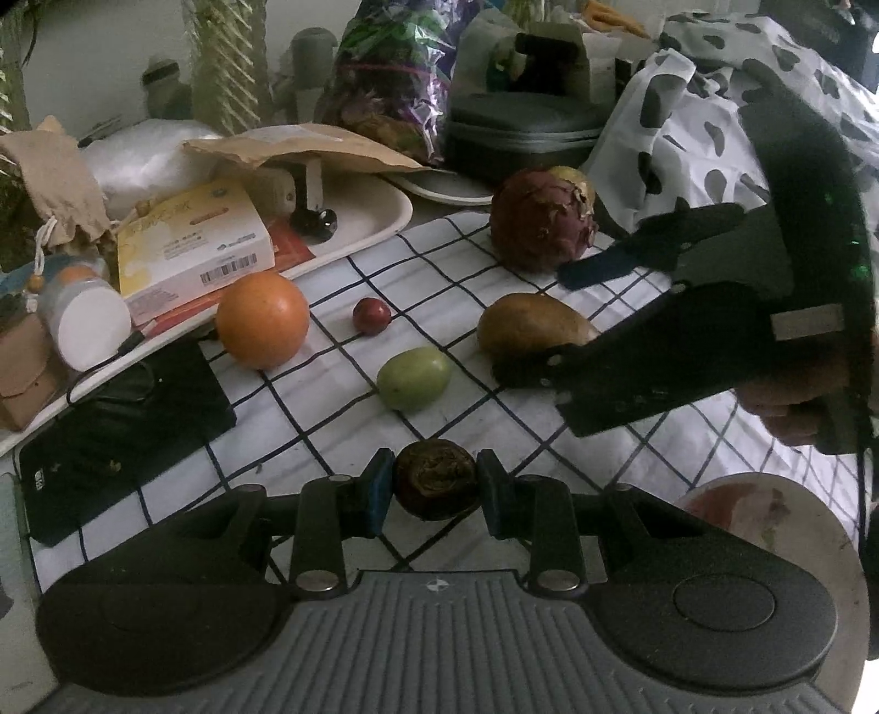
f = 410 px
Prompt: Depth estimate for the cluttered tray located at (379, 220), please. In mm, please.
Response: 307 millimetres

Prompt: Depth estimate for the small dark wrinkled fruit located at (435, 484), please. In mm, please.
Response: 135 millimetres

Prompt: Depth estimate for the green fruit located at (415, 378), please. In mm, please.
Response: 196 millimetres

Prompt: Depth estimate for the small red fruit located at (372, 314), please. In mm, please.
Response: 233 millimetres

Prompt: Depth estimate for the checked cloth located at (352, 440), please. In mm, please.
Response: 195 millimetres

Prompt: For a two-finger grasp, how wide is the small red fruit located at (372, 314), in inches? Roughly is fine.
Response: 1 inch

